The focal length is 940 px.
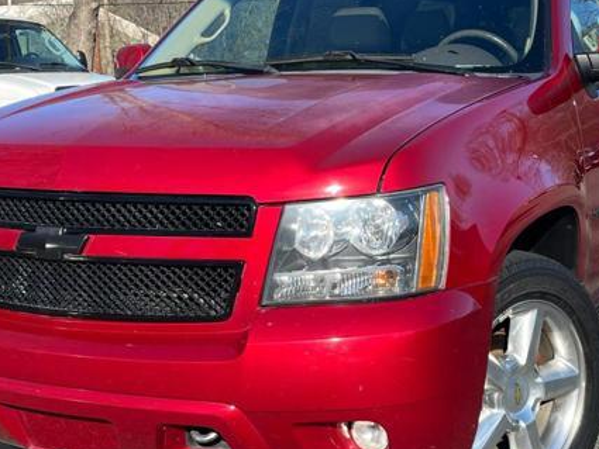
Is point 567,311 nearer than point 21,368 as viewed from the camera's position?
No

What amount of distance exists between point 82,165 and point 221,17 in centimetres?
198

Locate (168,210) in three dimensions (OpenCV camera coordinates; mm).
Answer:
(-339, -36, 2435)

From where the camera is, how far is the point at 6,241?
263 centimetres

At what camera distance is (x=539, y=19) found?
349cm

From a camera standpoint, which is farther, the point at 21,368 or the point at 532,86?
the point at 532,86

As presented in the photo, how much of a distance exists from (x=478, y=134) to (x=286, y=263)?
0.71m

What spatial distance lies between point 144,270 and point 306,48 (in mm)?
1771

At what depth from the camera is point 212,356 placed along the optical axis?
233cm

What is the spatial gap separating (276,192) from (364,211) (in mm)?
224

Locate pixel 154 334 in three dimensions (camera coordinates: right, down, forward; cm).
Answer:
(-38, 29, 243)

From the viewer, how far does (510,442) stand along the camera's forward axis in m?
2.92

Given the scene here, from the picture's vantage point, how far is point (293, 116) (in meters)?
2.73

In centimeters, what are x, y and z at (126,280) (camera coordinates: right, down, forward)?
(-46, 15, 247)

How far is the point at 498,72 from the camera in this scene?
3350mm

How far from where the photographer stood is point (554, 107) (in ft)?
10.3

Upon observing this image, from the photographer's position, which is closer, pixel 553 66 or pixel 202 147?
pixel 202 147

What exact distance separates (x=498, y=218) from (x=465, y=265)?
224 millimetres

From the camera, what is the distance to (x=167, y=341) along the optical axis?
241 centimetres

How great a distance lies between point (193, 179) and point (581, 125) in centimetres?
153

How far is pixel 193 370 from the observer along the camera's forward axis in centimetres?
232
